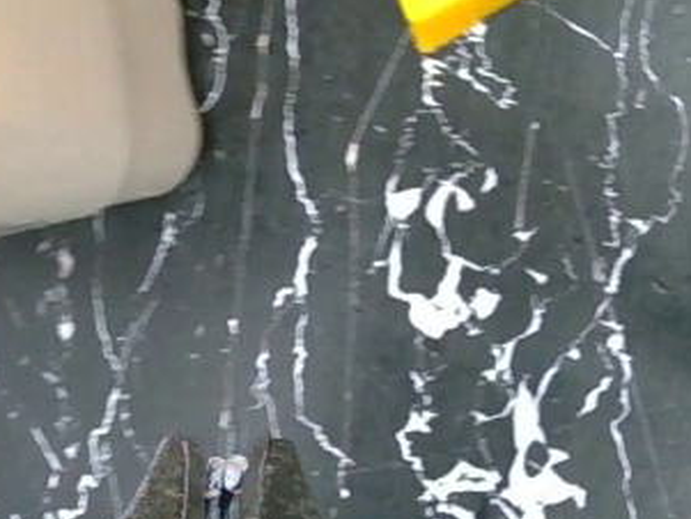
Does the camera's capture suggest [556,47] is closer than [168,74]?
Yes

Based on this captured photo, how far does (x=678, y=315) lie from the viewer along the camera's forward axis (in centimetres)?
23.4

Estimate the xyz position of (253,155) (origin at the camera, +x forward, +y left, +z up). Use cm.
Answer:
(28.7, 2.7, 2.9)

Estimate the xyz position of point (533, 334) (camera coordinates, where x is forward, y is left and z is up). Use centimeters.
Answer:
(25.1, -4.6, -1.9)

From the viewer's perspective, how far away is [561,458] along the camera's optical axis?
0.249 meters

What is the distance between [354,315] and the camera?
0.902 feet

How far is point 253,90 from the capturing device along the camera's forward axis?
0.937 feet

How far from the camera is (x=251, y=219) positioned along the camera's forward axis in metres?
0.289

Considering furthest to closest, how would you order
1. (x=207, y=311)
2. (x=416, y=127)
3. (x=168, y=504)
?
(x=207, y=311) → (x=416, y=127) → (x=168, y=504)

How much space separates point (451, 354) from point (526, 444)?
3.0cm

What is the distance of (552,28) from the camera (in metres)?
0.244

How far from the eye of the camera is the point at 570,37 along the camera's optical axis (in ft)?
0.794

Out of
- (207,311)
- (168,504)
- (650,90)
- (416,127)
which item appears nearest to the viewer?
(168,504)

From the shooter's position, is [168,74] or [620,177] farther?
[168,74]

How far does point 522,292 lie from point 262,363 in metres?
0.082

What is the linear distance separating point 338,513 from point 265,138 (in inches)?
4.28

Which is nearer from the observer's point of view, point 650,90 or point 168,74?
point 650,90

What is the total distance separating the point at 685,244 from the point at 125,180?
0.138 meters

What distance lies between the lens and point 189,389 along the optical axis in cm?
30.4

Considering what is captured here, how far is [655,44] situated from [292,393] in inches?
5.23

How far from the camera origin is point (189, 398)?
1.000 ft

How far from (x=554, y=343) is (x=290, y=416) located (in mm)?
82

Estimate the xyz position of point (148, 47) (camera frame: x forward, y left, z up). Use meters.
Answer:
(0.268, 0.053, 0.056)
